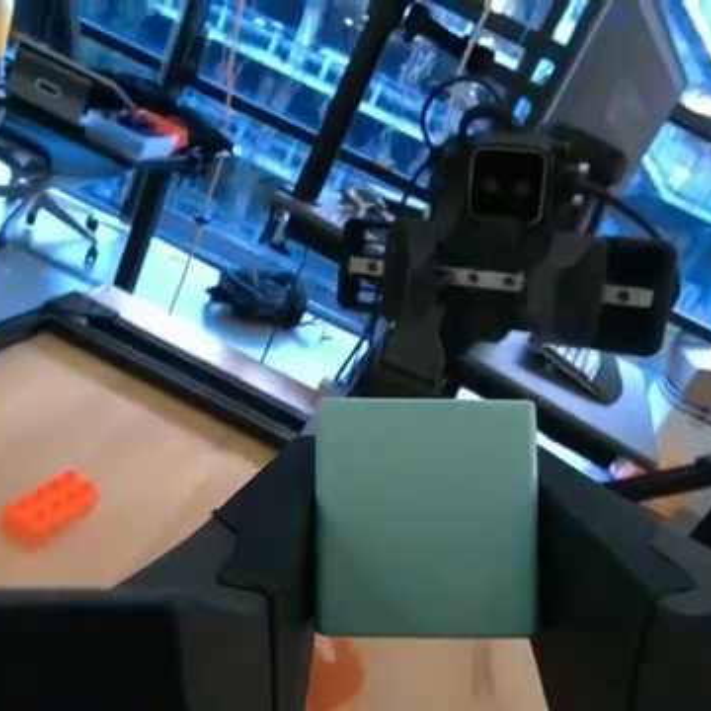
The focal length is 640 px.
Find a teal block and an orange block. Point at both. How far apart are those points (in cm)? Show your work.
Teal block: pixel (425, 463), depth ≈ 8.7 cm
Orange block: pixel (62, 500), depth ≈ 47.6 cm
Difference across the image ≈ 24.9 cm
Depth difference = 47.6 − 8.7 = 38.9 cm
Total distance = √(difference across the image² + depth difference²) = √(24.9² + 38.9²) = 46.2 cm
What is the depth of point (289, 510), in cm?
7.8
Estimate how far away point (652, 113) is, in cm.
117.2
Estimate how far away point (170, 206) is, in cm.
330.4
